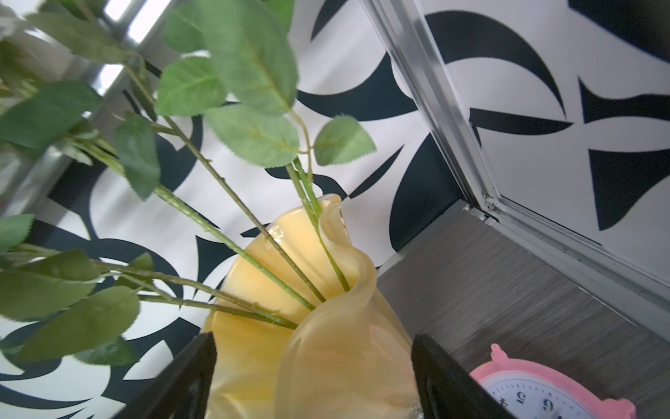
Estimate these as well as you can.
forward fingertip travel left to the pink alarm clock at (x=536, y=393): 1.6 inches
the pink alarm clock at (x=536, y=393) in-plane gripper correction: 6.5 inches to the right, 4.3 inches down
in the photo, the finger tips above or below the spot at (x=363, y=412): above
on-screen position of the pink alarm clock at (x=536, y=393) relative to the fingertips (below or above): below
